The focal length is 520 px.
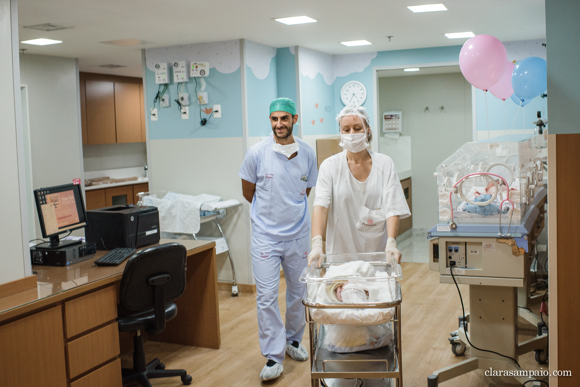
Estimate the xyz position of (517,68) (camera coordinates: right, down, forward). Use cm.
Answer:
(168, -93, 382)

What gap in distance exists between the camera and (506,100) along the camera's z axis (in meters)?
5.37

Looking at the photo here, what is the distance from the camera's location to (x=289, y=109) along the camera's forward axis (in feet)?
10.3

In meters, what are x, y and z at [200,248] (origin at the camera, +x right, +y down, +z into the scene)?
(-0.57, 0.35, 3.29)

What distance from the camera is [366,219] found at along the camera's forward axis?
249 cm

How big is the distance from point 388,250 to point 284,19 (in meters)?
2.45

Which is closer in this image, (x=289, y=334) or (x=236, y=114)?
(x=289, y=334)

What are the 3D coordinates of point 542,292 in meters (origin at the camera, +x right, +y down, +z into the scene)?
(2.20, 0.87, 4.52)

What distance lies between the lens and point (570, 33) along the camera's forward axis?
216 centimetres

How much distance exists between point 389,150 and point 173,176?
3.40 m

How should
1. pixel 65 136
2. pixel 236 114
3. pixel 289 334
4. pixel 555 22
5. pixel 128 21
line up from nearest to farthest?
pixel 555 22 < pixel 289 334 < pixel 128 21 < pixel 236 114 < pixel 65 136

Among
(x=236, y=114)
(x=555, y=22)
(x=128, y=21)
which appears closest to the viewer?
(x=555, y=22)

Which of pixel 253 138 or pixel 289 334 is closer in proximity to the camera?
pixel 289 334

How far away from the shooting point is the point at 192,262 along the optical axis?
350cm

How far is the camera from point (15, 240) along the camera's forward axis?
7.84 ft

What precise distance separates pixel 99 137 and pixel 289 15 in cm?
391

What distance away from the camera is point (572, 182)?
2221mm

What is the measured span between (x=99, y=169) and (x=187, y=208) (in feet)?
11.3

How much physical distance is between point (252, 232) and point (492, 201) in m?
1.38

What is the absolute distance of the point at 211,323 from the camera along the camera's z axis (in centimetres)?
348

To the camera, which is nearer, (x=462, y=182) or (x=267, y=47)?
(x=462, y=182)

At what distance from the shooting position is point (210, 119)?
4.85m

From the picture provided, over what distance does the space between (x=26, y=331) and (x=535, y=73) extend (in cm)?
352
